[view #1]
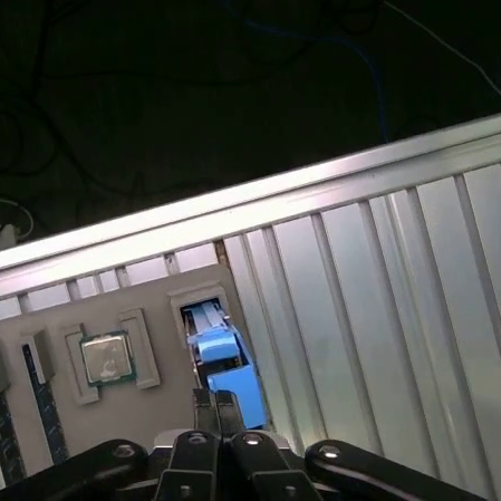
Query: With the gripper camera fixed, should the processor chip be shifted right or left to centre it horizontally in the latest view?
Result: right
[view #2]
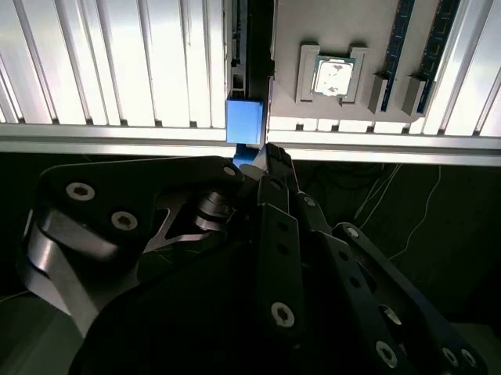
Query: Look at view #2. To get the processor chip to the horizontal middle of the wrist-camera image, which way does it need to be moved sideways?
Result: left
